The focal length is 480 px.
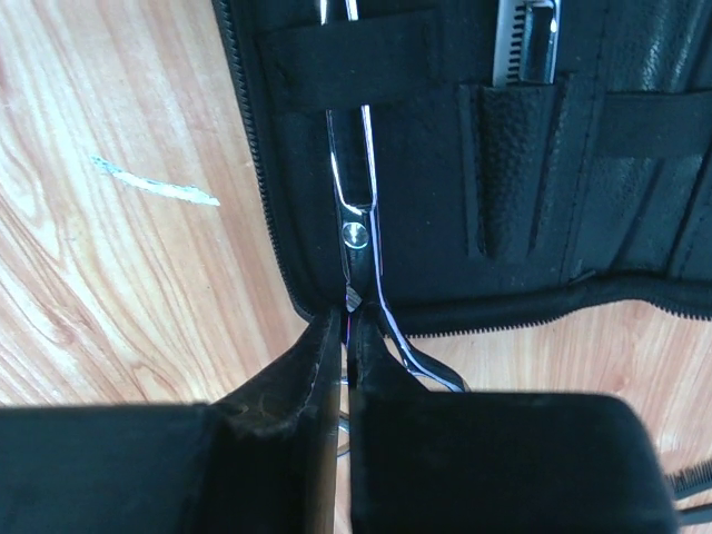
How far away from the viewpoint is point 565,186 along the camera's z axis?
126mm

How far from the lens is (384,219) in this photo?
0.436ft

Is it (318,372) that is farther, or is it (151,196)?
(151,196)

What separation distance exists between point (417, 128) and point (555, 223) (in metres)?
0.048

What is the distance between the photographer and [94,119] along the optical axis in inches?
4.76

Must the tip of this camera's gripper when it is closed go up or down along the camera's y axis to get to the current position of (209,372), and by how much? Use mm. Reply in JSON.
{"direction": "down", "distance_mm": 22}

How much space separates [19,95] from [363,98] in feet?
0.274

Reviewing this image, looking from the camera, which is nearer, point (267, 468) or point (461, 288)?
point (267, 468)

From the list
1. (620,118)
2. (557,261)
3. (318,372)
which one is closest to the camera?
(318,372)

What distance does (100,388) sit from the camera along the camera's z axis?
7.04 inches

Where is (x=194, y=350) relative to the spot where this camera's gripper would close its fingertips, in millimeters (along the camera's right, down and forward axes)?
(-55, 13, 22)

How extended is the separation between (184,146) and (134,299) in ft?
0.189

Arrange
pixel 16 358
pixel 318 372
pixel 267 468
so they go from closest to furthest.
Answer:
pixel 267 468 → pixel 318 372 → pixel 16 358

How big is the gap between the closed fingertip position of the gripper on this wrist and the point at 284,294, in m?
0.025

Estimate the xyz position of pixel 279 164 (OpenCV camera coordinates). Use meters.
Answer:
(-0.019, -0.026, 0.122)

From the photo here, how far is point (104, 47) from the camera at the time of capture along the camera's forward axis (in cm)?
11.1

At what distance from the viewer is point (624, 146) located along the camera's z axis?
0.398ft

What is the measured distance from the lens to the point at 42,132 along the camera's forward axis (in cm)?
12.2

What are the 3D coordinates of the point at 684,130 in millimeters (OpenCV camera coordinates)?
(84, -35, 119)

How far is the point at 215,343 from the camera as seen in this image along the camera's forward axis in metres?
0.170

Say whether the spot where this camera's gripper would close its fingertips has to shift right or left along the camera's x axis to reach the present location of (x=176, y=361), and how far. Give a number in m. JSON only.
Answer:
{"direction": "left", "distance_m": 0.062}

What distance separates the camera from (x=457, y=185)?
0.418 ft

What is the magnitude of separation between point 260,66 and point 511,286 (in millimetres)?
93

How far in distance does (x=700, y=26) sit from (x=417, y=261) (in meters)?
0.089

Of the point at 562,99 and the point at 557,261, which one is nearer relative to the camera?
the point at 562,99

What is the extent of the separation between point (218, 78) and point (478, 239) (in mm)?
81

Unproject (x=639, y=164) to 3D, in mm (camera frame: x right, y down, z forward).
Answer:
(75, -27, 124)
